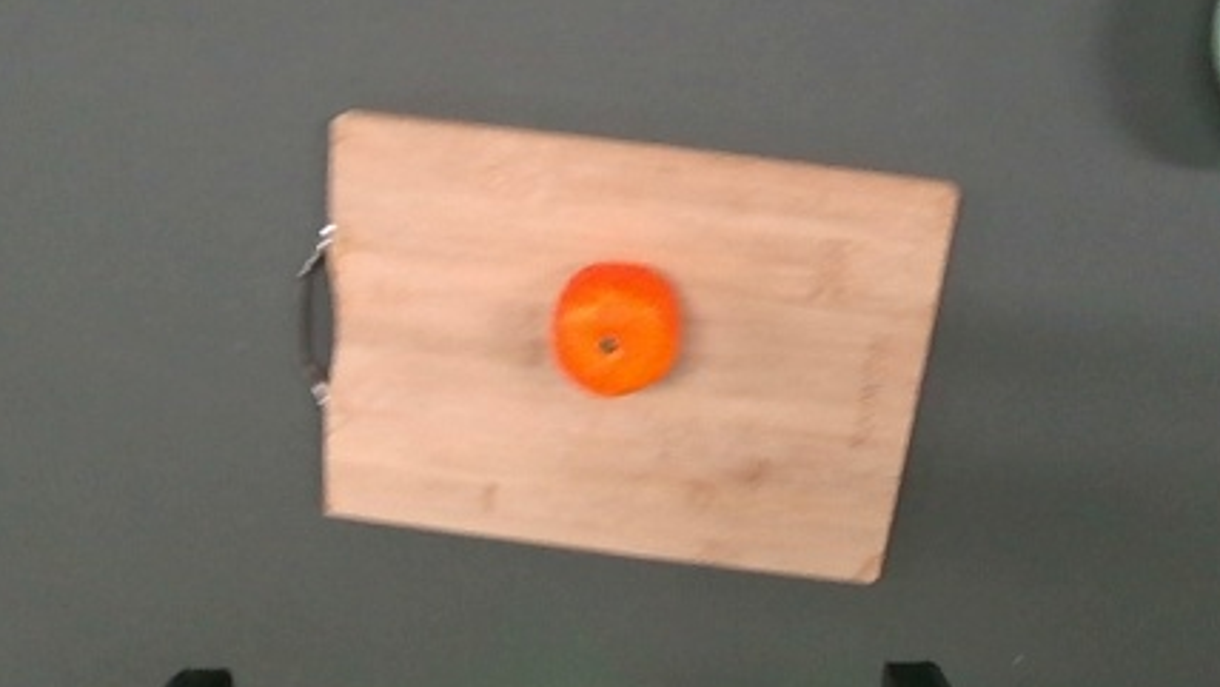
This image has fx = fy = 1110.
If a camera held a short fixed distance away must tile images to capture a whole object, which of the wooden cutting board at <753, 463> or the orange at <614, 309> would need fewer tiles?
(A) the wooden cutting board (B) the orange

B

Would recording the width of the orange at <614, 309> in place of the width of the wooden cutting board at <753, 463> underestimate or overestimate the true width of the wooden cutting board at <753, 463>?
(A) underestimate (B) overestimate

A

